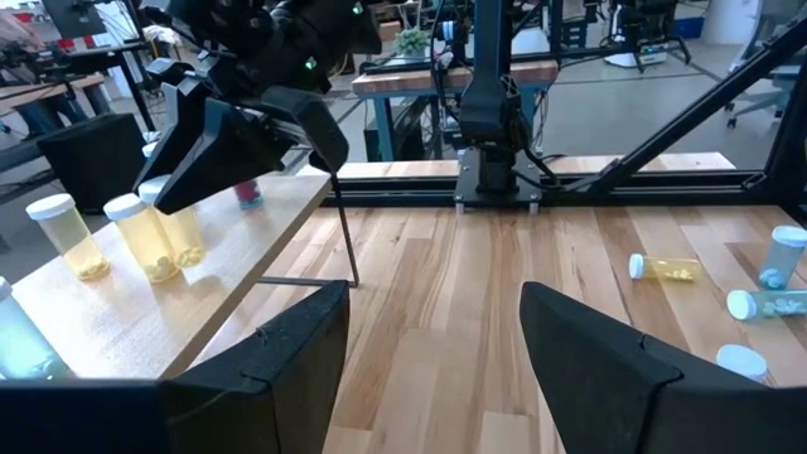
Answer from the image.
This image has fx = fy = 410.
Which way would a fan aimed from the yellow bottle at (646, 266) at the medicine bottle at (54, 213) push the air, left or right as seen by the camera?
left

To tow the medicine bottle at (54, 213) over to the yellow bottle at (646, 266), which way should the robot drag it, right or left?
right

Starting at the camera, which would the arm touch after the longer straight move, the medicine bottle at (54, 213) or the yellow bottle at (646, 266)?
the yellow bottle

